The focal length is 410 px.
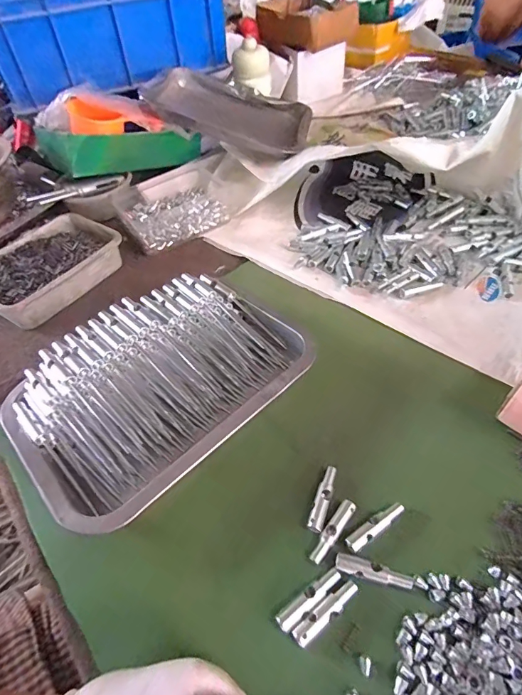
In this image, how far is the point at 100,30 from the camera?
0.648 m

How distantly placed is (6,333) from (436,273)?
1.682 ft

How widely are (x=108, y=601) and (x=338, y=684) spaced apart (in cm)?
16.2

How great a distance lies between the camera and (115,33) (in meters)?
0.659

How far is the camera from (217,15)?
0.716 metres

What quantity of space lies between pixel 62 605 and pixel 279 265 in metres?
0.401

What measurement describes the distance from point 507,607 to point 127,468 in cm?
28.7

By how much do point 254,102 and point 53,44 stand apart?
1.055 feet

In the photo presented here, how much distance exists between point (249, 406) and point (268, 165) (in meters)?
0.427

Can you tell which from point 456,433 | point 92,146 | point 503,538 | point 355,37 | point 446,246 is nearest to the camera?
point 503,538

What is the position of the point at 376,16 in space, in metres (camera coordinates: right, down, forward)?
(0.253, -0.724, 0.886)

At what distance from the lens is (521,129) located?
47.2cm

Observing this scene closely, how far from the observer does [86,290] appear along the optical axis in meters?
0.522

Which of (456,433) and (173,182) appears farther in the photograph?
(173,182)

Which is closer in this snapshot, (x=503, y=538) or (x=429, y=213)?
(x=503, y=538)

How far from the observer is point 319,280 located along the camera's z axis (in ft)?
1.614

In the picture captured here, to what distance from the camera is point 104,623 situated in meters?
0.278

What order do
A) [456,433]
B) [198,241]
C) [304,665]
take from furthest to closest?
[198,241]
[456,433]
[304,665]

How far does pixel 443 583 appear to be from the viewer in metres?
0.274

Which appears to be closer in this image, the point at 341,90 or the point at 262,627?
the point at 262,627

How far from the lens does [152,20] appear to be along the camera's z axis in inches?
26.48

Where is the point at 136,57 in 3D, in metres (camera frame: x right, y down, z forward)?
(-0.214, -0.496, 0.694)

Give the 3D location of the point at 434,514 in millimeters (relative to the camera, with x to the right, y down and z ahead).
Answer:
(132, 127, 308)
